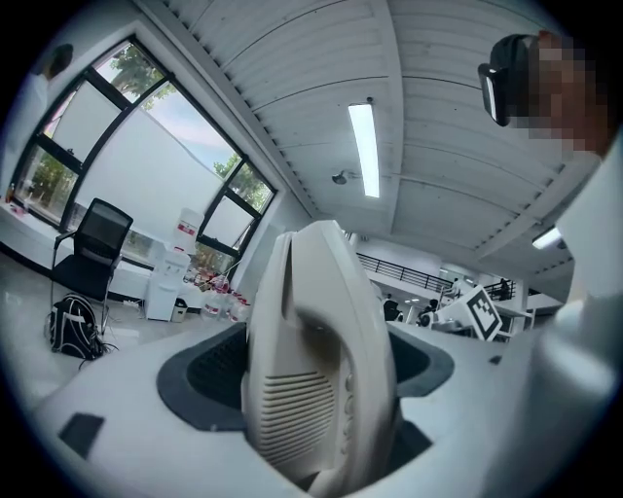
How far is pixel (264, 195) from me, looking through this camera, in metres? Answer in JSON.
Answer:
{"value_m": 2.669}
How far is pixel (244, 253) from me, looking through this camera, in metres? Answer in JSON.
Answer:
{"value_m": 2.487}
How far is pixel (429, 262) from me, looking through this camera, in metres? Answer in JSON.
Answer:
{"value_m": 5.885}
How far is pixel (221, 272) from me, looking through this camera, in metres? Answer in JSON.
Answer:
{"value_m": 2.290}
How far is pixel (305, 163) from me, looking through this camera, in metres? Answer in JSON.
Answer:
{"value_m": 2.209}
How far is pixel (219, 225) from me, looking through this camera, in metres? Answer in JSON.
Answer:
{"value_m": 2.078}
